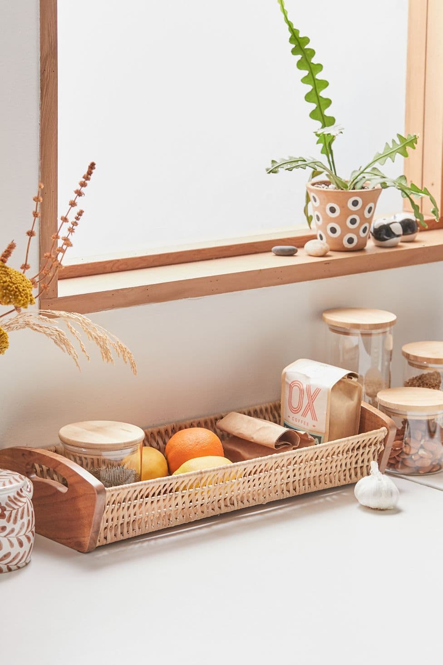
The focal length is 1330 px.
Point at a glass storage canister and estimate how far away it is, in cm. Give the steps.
Pixel: (362, 346)
Edges: (347, 307), (376, 406)
Size in pixels = √((376 − 347)² + (406 − 307)²) = 103 px
True size ≈ 14.9 cm
Distance from the camera = focal length × true size / size in pixels = 1330 × 14.9 / 103 = 192.4 cm
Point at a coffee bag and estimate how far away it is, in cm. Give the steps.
Pixel: (321, 399)
Edges: (282, 372), (358, 427)
Size in pixels = √((358 − 282)² + (427 − 372)²) = 94 px
True size ≈ 12.4 cm
Distance from the camera = focal length × true size / size in pixels = 1330 × 12.4 / 94 = 175.4 cm
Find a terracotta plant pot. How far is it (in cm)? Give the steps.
Pixel: (342, 215)
Edges: (307, 183), (367, 238)
Size in pixels = √((367 − 307)² + (238 − 183)²) = 81 px
True size ≈ 12.2 cm
Distance from the camera = focal length × true size / size in pixels = 1330 × 12.2 / 81 = 200.3 cm
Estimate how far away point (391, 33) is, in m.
2.191
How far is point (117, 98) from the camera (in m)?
1.872
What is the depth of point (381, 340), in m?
1.937
